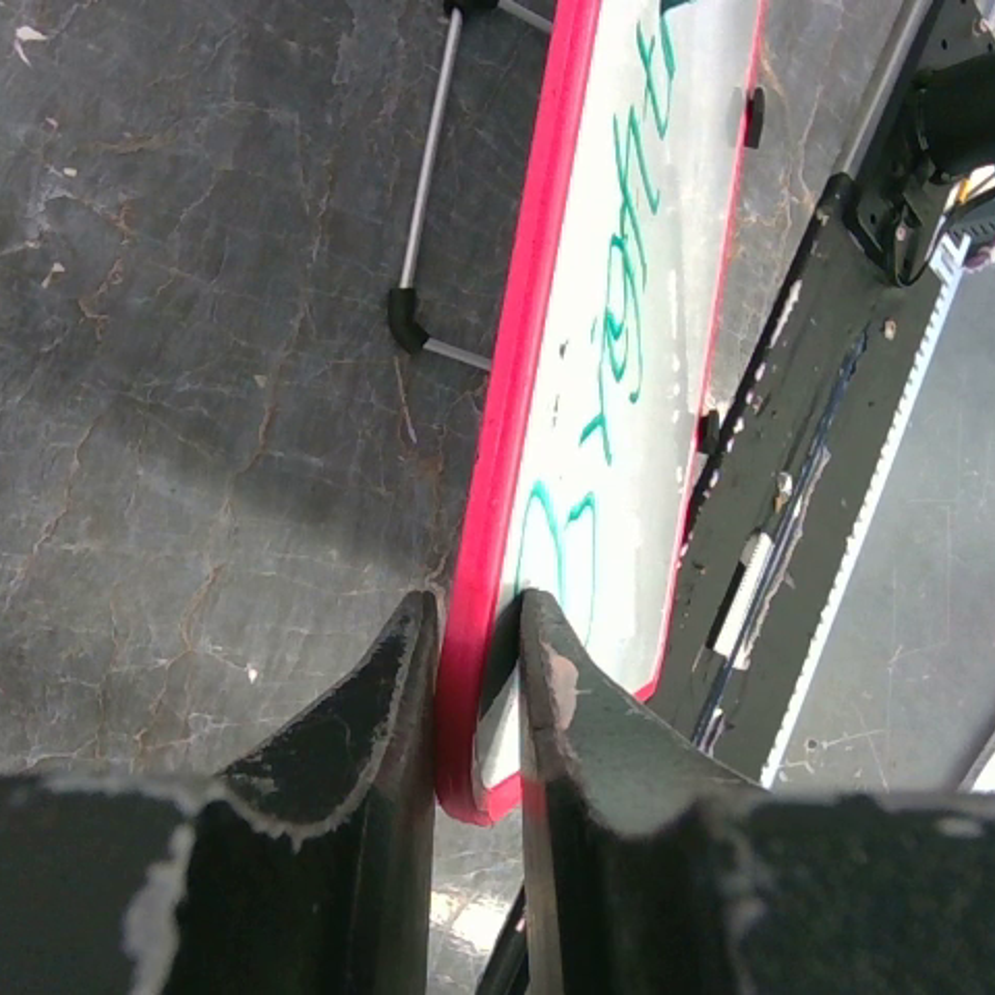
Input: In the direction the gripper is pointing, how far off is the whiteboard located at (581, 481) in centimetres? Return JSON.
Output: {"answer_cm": 3.0}
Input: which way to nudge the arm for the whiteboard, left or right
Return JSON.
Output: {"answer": "right"}
